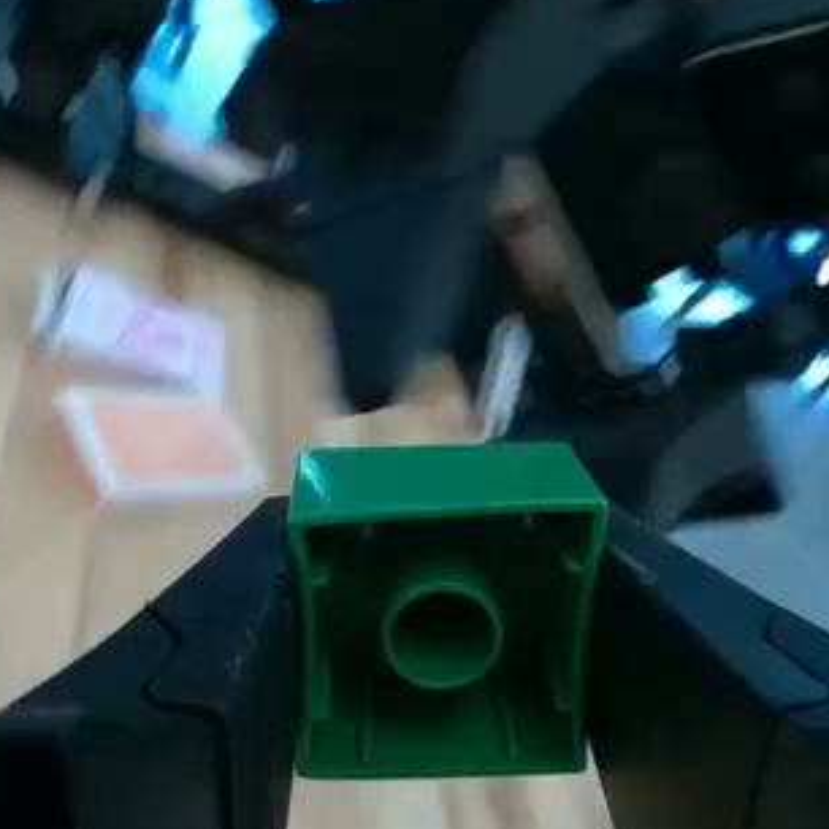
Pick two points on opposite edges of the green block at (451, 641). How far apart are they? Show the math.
True size ≈ 3.6 cm
Endpoints: (446, 449), (456, 774)
Apparent size = √((456 − 446)² + (774 − 449)²) = 325 px
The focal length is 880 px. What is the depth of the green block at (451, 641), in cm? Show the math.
Depth = focal length × true size / apparent size = 880 × 3.6 / 325 = 9.7 cm
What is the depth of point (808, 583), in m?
3.013
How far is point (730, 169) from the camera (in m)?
0.189
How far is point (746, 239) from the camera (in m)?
0.196
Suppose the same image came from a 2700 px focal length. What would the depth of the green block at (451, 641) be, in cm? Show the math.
Depth = focal length × true size / apparent size = 2700 × 3.6 / 325 = 29.9 cm
